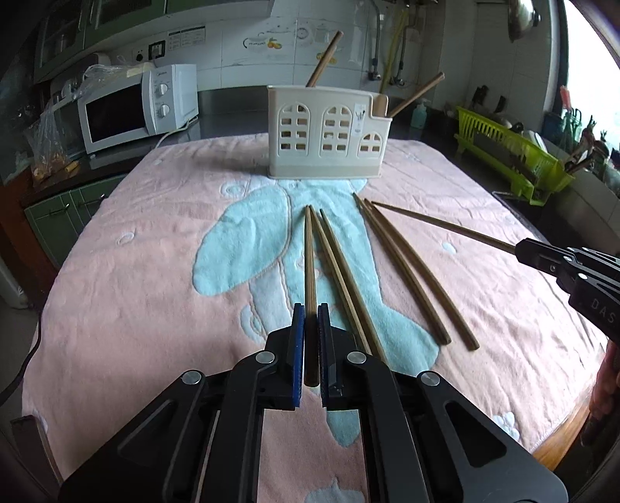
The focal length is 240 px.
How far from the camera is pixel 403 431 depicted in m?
0.044

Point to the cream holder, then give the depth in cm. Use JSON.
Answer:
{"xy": [327, 131], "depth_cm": 31.8}

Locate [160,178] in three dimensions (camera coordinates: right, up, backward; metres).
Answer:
(-0.272, 0.128, -0.351)

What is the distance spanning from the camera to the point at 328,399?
0.065m

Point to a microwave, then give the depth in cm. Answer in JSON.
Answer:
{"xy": [136, 106], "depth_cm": 51.9}

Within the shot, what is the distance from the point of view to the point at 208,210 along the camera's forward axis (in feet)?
0.926

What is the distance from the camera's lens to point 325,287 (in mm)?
213

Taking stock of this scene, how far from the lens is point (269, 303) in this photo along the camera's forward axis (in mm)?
195

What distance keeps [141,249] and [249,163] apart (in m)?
0.254

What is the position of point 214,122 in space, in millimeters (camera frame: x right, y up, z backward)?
(-362, 470, -739)

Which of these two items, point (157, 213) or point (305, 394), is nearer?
point (305, 394)

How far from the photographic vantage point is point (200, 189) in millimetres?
320

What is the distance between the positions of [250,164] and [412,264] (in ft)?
1.039

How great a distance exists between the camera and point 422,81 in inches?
36.01

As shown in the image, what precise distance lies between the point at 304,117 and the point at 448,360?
0.334 metres

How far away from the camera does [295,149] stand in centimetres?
33.1

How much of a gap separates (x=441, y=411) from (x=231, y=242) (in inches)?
9.31

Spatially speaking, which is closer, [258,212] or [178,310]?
[178,310]

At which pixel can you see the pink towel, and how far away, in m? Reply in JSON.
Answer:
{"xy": [127, 271], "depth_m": 0.196}

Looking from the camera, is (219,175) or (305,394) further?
(219,175)
